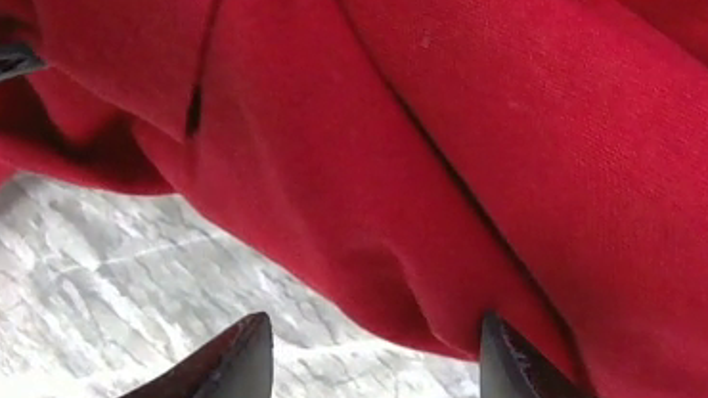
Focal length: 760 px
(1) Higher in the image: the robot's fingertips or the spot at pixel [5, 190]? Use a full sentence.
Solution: The spot at pixel [5, 190] is higher in the image.
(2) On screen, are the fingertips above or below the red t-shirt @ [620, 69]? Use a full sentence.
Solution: The fingertips appear below the red t-shirt @ [620, 69] in the photo.
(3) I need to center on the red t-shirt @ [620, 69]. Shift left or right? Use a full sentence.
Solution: Measured against the claw, the red t-shirt lies right.
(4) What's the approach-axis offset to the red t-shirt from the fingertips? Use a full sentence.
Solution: The forward offset of the red t-shirt from the gripper's fingertips along the approach axis is 1.3 cm.
